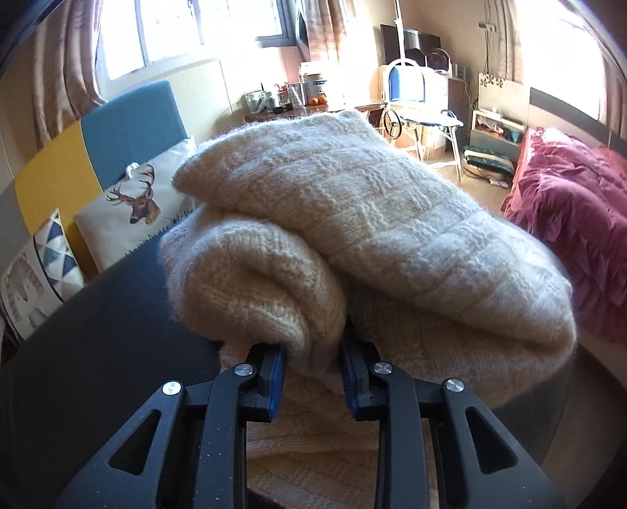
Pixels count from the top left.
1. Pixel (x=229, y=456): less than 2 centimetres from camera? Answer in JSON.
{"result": false}
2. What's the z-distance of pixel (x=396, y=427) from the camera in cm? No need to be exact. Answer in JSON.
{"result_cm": 5}
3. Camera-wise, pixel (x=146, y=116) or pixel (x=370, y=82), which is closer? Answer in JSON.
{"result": "pixel (x=146, y=116)"}
